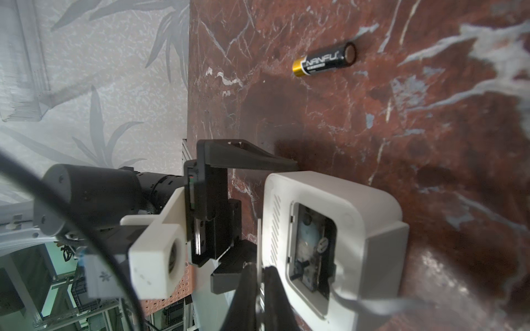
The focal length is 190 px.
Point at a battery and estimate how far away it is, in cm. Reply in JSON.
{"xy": [335, 56], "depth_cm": 12.1}
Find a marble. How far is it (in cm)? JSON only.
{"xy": [413, 123], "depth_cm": 9.9}
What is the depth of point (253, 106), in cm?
24.1
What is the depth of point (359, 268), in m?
0.089
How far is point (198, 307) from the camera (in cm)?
60.7
